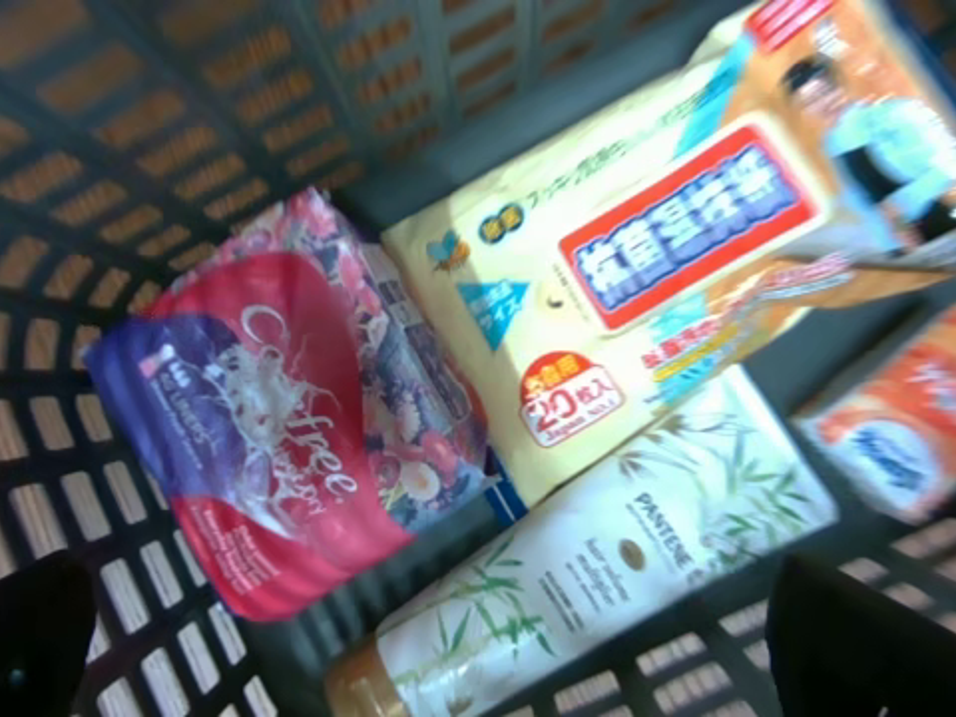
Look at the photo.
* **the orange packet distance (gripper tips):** 24cm.
